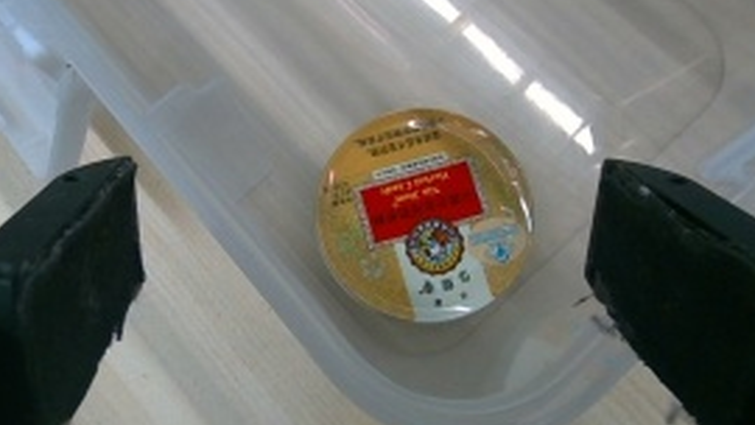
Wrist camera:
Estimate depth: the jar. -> Approx. 19.3 centimetres.
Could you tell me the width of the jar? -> Approx. 6.6 centimetres.
